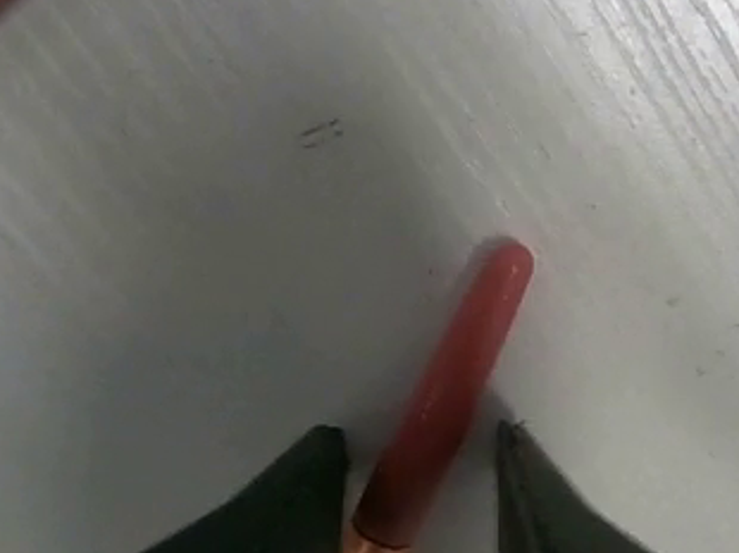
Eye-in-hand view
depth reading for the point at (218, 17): 13 centimeters
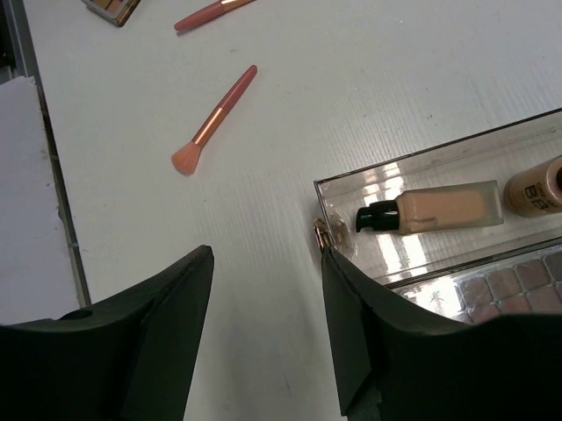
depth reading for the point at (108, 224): 32 centimeters
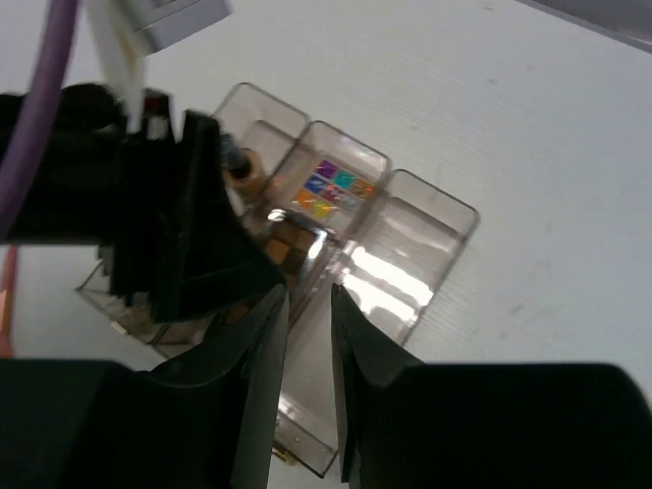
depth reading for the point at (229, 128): 39 centimeters
